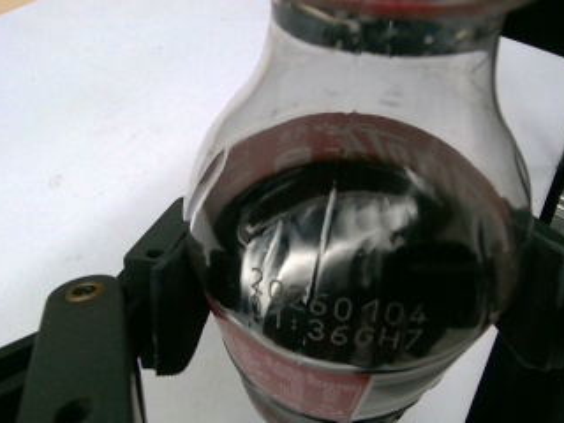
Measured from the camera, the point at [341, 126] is 63 millimeters away.
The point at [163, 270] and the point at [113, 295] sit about 9 millimeters from each other.
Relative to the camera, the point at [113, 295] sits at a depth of 73 millimeters.
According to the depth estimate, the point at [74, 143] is 284 millimeters from the camera.
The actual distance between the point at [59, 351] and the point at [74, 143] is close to 261 millimeters.
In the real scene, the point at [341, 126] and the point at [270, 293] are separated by 31 millimeters, point to point.
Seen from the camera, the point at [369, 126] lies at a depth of 62 millimeters.
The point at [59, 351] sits 60 millimeters from the camera.
